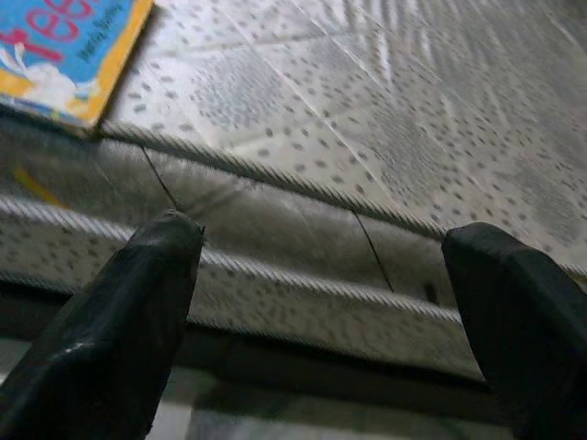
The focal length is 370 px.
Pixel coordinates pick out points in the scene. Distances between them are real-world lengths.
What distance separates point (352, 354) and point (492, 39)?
1.744 feet

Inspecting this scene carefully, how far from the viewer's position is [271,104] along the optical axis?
0.981 feet

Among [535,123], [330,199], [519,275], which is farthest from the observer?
[535,123]

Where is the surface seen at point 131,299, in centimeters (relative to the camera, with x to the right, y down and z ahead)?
(-2.7, 1.4, 6.1)

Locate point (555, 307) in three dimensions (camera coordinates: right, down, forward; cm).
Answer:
(4.4, 1.5, 6.2)

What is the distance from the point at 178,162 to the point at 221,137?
0.124 feet

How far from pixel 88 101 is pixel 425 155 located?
0.268 m

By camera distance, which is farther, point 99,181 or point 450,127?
point 450,127

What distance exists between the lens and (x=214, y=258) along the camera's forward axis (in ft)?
0.892

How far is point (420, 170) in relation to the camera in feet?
1.048

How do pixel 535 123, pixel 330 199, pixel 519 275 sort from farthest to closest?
1. pixel 535 123
2. pixel 330 199
3. pixel 519 275

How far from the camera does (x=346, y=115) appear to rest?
0.326 m

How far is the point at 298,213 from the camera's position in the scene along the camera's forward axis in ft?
0.851

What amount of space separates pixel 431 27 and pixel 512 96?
147 millimetres

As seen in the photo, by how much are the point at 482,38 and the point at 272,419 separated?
673 millimetres

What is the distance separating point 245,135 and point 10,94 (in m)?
0.138

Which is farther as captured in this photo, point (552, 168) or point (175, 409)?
point (175, 409)

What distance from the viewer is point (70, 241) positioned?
277 millimetres

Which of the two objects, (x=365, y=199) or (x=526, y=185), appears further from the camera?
(x=526, y=185)

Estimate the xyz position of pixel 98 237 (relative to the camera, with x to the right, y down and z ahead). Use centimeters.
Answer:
(-14.2, 1.5, 26.8)

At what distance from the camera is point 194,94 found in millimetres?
274

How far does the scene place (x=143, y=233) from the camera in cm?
8.0

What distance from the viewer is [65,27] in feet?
0.798
